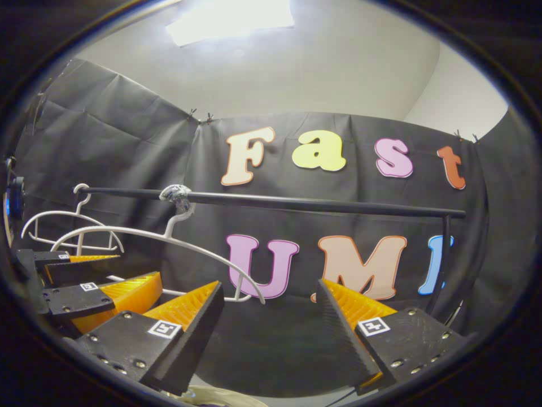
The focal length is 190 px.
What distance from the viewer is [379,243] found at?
0.547 meters

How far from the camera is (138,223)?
1.860ft

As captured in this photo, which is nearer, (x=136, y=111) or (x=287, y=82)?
(x=136, y=111)

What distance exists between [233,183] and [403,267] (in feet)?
2.642

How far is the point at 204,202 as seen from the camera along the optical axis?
249 millimetres

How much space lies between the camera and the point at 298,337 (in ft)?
1.627

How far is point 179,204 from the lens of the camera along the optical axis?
0.250 meters

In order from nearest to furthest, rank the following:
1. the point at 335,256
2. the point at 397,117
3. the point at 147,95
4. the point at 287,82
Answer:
the point at 335,256, the point at 147,95, the point at 397,117, the point at 287,82

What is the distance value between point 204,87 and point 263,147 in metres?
0.826

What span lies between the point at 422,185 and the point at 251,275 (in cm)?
83.8

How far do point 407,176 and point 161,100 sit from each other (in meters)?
1.331

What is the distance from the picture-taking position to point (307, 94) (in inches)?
36.82

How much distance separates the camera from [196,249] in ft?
0.808

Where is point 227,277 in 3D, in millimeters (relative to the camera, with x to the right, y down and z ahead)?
(-168, 322, 623)

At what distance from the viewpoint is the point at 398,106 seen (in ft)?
2.640

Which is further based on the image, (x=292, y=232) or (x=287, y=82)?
(x=287, y=82)

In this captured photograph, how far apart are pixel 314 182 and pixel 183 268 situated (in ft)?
2.210

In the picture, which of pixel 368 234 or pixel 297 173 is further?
pixel 297 173

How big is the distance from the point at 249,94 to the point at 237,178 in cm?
75.1

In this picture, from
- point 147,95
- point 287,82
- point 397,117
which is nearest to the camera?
point 147,95

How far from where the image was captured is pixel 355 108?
2.771 ft

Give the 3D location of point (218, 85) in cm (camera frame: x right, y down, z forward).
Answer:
(-37.0, -96.8, 98.9)

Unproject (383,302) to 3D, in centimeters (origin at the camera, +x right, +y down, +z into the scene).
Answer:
(42.1, 41.1, 47.5)
